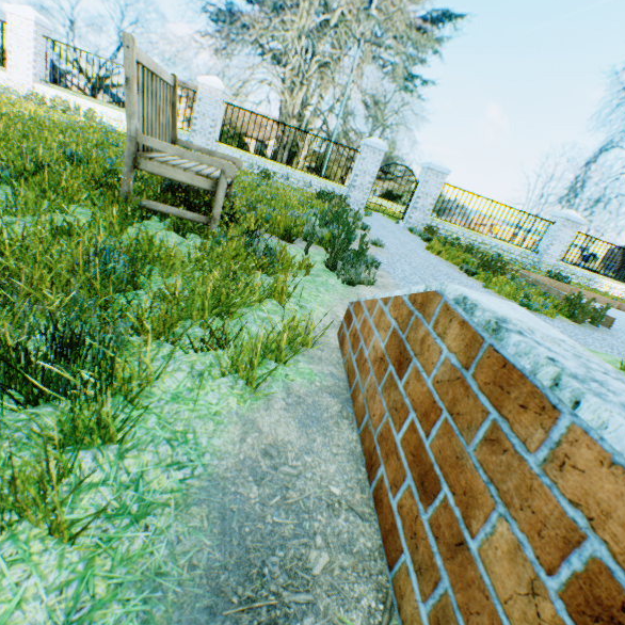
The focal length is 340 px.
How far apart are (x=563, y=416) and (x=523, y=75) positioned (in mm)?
71685

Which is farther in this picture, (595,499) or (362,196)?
(362,196)

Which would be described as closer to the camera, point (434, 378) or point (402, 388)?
point (434, 378)

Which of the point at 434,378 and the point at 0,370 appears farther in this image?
the point at 0,370

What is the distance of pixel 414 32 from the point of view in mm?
52038

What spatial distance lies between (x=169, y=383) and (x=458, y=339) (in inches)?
42.9

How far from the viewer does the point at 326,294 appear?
2.98 m

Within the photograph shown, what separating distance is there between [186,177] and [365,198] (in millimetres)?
9913

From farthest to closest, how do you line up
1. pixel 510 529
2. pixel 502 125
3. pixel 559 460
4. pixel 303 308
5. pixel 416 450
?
1. pixel 502 125
2. pixel 303 308
3. pixel 416 450
4. pixel 510 529
5. pixel 559 460

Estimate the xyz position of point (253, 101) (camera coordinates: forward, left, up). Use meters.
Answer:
(56.49, 10.00, 35.62)

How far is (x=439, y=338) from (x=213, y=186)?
2806 millimetres

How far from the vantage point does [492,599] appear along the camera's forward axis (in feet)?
2.07

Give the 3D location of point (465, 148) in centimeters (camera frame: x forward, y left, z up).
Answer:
(5974, -2719, 2916)

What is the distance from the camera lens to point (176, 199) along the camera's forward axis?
375 cm

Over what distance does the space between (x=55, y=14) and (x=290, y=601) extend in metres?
66.3

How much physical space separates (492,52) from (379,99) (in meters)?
17.9

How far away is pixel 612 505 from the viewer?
0.48 m

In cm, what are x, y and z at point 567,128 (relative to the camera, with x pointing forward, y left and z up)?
(5388, -4101, 2961)

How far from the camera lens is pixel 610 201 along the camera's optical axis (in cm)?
5504

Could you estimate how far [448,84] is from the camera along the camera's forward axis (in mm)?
55517

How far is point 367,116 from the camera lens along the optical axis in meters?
59.5

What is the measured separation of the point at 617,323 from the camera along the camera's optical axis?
6.51m

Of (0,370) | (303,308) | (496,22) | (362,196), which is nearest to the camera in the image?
(0,370)
